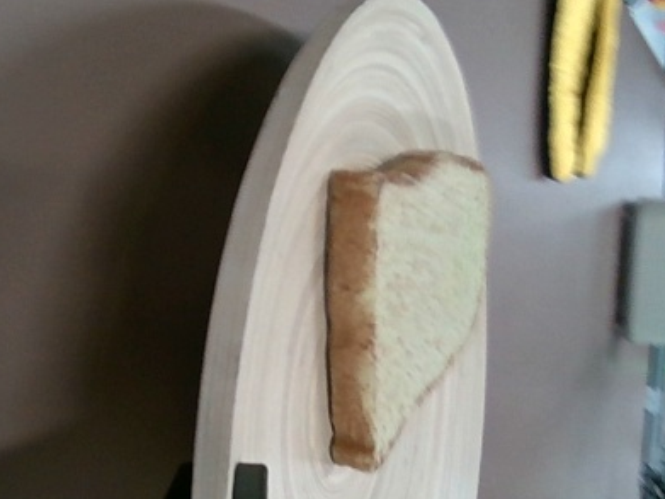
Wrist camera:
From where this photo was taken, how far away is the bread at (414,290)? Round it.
0.25 metres
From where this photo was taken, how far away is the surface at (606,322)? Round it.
1.03 metres
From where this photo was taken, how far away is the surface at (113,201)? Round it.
0.19 metres
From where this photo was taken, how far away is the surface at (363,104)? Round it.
0.24 metres
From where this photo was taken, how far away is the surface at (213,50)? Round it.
0.23 metres
